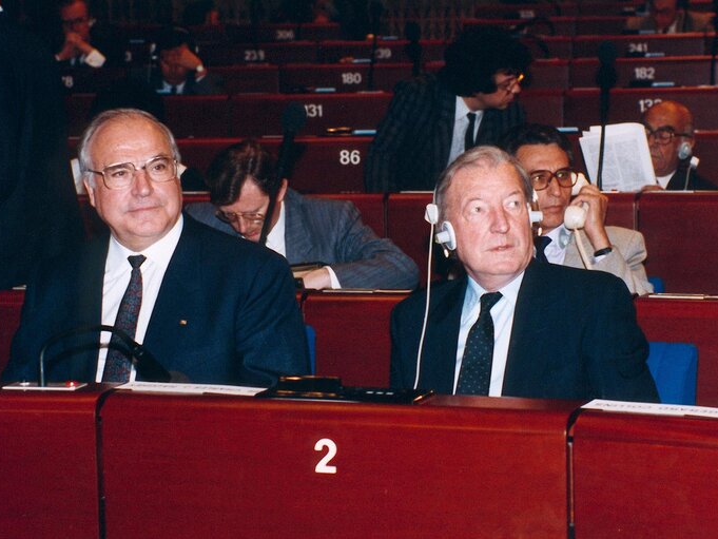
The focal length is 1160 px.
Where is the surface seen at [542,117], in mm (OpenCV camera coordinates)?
(1146, -948, 7270)

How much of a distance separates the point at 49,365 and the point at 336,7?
10681mm

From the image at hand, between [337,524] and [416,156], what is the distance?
3.88 metres

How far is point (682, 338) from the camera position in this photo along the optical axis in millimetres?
2789

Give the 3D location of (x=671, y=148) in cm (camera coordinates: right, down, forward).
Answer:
(147, -57, 548)

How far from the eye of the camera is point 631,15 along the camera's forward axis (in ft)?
38.3

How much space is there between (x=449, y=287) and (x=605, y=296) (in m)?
0.41

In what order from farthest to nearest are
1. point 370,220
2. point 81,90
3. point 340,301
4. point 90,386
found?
point 81,90, point 370,220, point 340,301, point 90,386

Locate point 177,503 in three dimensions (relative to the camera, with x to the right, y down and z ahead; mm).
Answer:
(-221, 285, 1418)

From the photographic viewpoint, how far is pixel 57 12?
9.54 m

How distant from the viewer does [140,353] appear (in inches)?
73.1

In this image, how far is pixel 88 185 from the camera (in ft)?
8.95

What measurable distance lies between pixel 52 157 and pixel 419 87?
2.19 m

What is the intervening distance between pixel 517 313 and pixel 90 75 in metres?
7.38

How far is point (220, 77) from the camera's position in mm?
8503

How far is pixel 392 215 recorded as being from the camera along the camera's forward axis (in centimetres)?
447

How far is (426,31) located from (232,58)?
12.2ft

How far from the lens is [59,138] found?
3.28 m

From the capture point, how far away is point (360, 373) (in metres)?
3.11

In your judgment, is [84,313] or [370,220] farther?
[370,220]

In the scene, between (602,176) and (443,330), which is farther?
(602,176)

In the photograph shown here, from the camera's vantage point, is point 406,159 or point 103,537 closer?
point 103,537

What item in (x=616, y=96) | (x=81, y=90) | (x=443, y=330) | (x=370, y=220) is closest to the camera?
(x=443, y=330)
